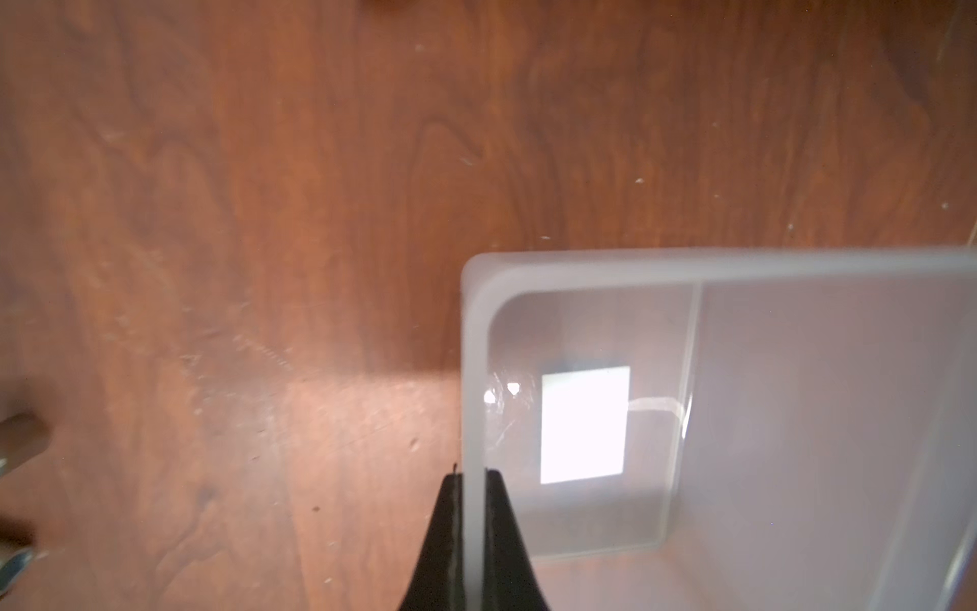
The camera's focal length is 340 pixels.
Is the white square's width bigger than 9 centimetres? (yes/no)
no
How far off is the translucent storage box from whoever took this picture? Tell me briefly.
Roughly 14.3 centimetres from the viewpoint.
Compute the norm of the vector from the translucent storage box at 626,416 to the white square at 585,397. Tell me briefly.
Best guess: 2.0 centimetres.
